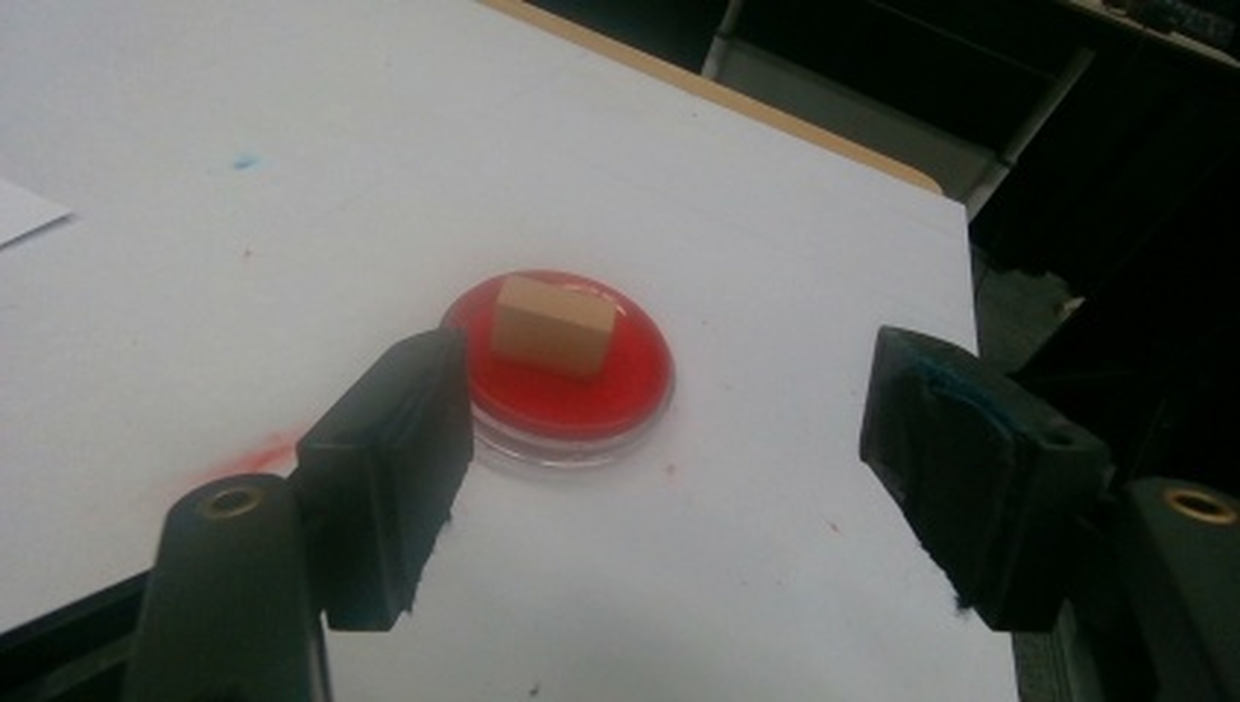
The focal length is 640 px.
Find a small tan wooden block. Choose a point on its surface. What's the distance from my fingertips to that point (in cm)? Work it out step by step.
Where the fingertips would meet: at (669, 387), depth ≈ 11.2 cm
Small tan wooden block: at (554, 329), depth ≈ 18.9 cm
Forward = object depth − fingertip depth = 18.9 − 11.2 = 7.7 cm
Right of the fingertips ≈ -2.8 cm
Down from the fingertips ≈ -1.3 cm
Straight-line distance = √(forward² + right² + down²) = √(7.7² + (-2.8)² + (-1.3)²) = 8.3 cm
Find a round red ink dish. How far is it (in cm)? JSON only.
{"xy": [557, 419], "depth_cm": 18.8}
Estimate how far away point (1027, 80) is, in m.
1.365
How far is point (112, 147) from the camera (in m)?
0.245
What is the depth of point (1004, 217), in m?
1.669
